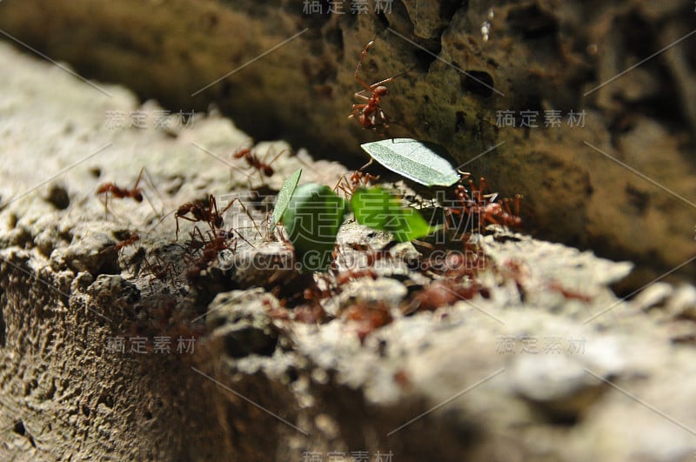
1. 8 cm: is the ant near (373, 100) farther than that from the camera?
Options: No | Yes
Yes
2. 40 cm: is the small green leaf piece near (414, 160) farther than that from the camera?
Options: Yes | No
No
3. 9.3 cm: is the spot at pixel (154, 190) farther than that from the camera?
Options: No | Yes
Yes
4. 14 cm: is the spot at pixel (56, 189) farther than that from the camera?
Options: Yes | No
Yes
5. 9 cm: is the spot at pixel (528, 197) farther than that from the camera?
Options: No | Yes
Yes
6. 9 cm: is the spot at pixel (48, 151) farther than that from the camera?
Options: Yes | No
Yes
